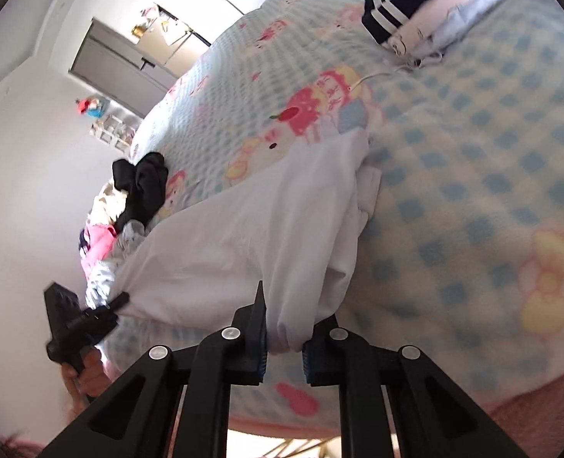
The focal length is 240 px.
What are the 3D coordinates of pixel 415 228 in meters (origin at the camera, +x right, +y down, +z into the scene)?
(0.078, 0.000, 0.124)

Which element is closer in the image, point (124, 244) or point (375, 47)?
point (375, 47)

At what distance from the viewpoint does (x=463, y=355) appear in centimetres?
8.2

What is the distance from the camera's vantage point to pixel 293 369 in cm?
15.1

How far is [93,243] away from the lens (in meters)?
0.502

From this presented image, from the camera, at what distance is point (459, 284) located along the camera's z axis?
95 mm

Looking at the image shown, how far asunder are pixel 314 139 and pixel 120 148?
2928 millimetres

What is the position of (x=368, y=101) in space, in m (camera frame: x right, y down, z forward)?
(0.087, -0.128, 0.203)

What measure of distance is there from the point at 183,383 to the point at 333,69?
369 mm

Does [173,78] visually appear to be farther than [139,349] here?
Yes

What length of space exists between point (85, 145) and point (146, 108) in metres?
0.950

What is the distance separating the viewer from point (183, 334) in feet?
0.808

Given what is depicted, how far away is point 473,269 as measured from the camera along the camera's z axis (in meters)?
0.091

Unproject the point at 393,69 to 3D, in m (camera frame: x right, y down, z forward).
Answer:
(0.126, -0.181, 0.202)

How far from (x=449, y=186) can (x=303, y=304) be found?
0.361ft

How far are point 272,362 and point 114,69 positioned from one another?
3.294m

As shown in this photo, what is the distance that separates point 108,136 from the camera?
6.842ft

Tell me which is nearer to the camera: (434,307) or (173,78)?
(434,307)

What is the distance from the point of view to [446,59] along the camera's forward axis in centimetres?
15.4

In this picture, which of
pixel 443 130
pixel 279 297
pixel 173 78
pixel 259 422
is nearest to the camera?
pixel 279 297

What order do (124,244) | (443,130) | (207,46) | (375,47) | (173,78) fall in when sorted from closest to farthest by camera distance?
(443,130) < (375,47) < (124,244) < (207,46) < (173,78)

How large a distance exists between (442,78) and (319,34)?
0.352 metres

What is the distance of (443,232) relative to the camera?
4.33 inches
